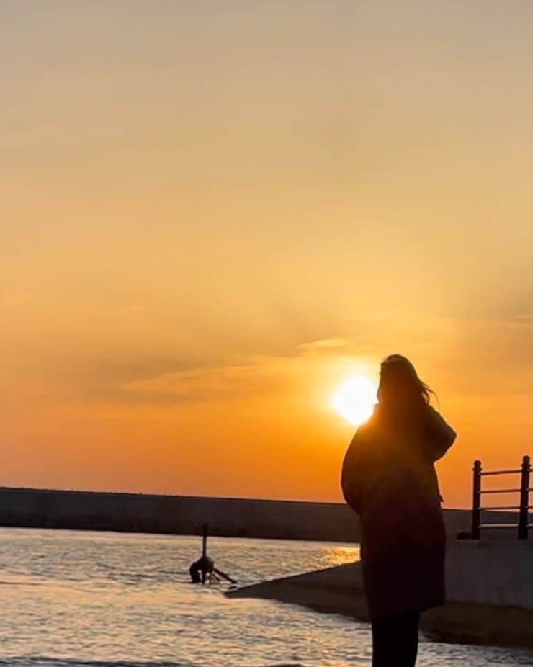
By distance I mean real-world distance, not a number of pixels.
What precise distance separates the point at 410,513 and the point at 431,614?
14.3m

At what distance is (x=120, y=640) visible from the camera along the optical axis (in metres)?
18.6

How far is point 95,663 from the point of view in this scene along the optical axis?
49.4ft

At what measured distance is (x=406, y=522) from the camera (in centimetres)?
819

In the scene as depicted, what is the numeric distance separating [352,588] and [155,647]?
10012 mm

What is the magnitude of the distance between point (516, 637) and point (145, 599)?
13.8 metres

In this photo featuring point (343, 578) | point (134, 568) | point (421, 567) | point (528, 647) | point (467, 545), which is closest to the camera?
point (421, 567)

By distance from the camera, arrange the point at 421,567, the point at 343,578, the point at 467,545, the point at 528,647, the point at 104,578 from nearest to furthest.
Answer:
1. the point at 421,567
2. the point at 528,647
3. the point at 467,545
4. the point at 343,578
5. the point at 104,578

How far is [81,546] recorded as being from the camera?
7722cm

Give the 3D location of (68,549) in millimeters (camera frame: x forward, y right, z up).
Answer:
(70186, -9363, -10212)

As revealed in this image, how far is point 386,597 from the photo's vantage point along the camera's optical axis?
8.14m

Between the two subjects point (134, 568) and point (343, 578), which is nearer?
point (343, 578)

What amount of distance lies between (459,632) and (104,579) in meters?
21.6

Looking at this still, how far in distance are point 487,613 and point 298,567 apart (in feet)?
135

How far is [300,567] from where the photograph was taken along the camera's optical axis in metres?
62.1

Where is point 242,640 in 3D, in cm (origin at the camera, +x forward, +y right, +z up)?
(1931, -32, -401)

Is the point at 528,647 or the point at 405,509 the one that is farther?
the point at 528,647

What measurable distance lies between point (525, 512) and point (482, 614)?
1.59 meters

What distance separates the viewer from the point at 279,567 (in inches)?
2500

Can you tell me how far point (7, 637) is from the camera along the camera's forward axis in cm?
1826

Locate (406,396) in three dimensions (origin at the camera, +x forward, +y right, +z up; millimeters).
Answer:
(8269, 780, -351)

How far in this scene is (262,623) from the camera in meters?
23.3
